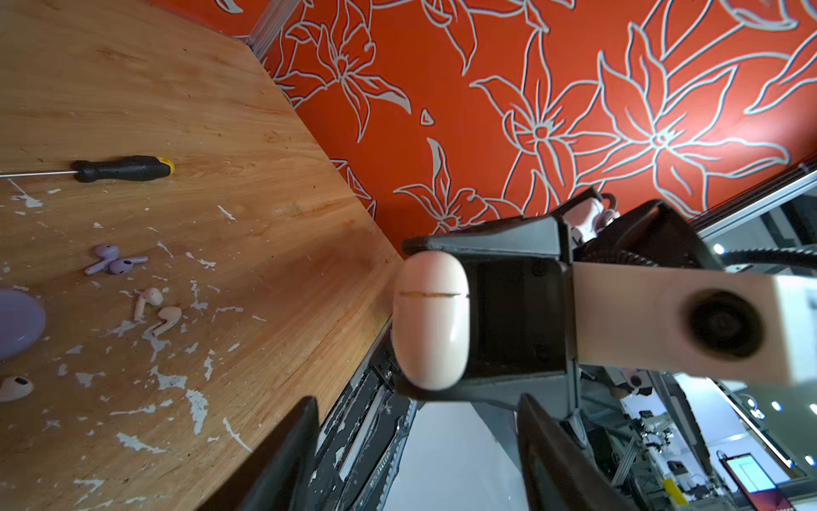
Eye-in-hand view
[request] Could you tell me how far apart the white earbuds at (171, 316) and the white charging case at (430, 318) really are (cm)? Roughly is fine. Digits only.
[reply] 33
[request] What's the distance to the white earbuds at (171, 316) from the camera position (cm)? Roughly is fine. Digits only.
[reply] 29
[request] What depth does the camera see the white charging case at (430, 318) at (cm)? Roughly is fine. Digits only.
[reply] 9
